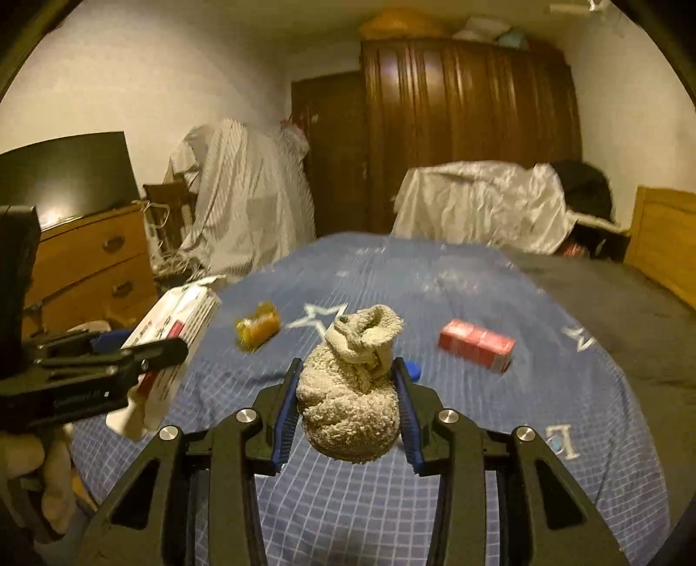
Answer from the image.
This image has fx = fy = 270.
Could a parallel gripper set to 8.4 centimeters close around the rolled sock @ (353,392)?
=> yes
